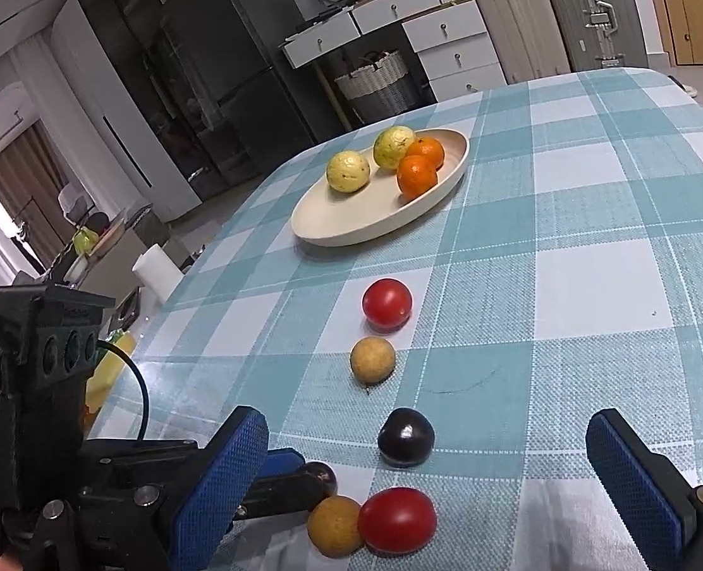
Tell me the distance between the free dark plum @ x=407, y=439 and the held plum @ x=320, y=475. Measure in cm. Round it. Roughly 5cm
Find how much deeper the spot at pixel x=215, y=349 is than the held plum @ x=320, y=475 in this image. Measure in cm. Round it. Roughly 18cm
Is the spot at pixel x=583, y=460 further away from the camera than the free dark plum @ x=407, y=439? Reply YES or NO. NO
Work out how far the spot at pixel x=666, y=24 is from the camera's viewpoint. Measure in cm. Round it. Roughly 117cm
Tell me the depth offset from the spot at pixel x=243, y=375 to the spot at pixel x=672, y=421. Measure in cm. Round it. Roughly -18cm
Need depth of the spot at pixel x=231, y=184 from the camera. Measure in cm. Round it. Roughly 284cm
